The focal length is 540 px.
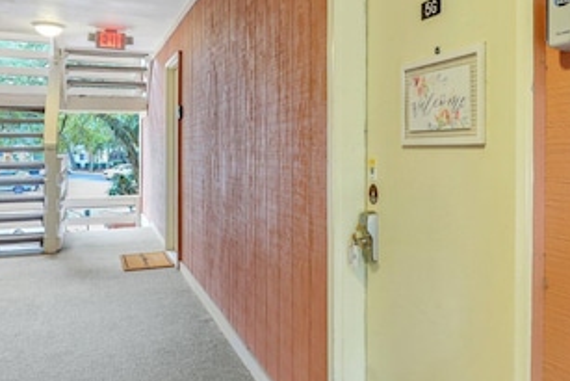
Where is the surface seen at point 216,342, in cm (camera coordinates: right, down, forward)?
(-37, 87, 338)

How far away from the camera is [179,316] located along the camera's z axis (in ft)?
12.9

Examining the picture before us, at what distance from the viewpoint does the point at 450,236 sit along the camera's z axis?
4.41 ft

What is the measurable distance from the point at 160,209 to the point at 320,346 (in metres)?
5.26

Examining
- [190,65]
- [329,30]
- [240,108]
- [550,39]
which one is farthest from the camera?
[190,65]

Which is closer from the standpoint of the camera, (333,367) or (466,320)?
(466,320)

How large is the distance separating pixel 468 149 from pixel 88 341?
9.38 feet

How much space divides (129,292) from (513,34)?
402cm

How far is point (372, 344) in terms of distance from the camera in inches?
70.4

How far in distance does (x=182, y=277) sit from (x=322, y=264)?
327 cm

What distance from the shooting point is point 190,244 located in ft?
15.8

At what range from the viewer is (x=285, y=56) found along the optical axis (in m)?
2.26

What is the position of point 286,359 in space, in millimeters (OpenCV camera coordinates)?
(27, 695, 2370)

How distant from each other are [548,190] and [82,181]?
9.62 meters

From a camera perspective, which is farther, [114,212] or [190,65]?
[114,212]

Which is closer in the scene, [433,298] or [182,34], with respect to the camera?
[433,298]

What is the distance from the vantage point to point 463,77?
125cm

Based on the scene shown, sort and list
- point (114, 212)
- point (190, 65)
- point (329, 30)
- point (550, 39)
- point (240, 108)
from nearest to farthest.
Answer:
point (550, 39) < point (329, 30) < point (240, 108) < point (190, 65) < point (114, 212)

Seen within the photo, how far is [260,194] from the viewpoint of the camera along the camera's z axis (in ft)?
8.85

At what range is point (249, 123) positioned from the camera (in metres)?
2.85

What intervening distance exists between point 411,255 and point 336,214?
12.4 inches

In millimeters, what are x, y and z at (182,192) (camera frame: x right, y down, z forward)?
(-893, -5, 5229)

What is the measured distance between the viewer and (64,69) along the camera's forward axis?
21.6 feet
